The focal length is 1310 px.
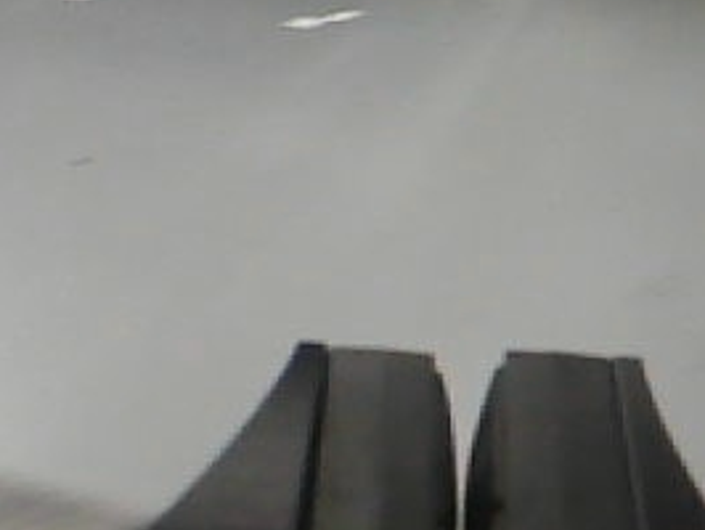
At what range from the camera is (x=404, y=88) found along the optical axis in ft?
7.553

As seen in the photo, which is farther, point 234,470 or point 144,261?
point 144,261

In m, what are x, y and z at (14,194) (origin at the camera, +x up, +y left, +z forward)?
(0.112, 0.524, 2.088)

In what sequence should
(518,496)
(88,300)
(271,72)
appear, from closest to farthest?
(518,496) → (88,300) → (271,72)

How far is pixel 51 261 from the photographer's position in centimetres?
191.0

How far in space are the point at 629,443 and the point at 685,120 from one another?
2086mm

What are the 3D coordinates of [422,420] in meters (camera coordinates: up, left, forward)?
(-0.013, -0.006, 0.112)

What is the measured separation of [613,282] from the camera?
5.698ft

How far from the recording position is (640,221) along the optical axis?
1862 millimetres

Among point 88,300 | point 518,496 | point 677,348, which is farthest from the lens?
point 88,300

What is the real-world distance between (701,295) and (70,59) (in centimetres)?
136.9

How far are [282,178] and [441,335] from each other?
1.616 ft

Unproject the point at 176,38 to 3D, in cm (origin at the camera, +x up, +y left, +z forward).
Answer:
(44.7, 34.5, 258.4)

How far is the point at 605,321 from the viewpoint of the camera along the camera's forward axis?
1.663 metres

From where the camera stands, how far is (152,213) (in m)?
1.999

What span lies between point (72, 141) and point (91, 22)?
547mm

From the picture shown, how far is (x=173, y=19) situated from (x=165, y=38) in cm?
9.7

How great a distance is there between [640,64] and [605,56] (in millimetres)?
68

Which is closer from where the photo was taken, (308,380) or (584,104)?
(308,380)

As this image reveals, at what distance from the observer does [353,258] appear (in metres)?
1.848

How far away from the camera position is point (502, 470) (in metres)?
0.101

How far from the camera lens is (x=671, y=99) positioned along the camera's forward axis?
7.155 ft

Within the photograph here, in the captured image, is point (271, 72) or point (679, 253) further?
point (271, 72)
